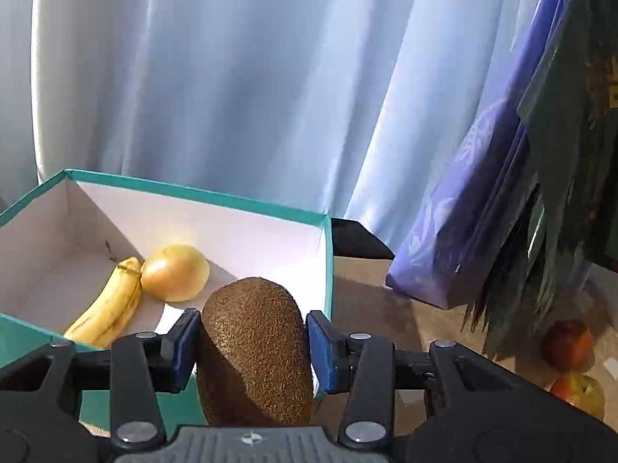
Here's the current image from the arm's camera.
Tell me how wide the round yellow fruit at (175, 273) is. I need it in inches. ~2.4 in.
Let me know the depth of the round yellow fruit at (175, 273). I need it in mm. ~360 mm.
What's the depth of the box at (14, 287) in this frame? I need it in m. ~0.326 m.
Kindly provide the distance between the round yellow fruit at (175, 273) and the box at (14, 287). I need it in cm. ~16.5 cm.
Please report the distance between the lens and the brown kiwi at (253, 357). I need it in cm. ~11.6 cm.
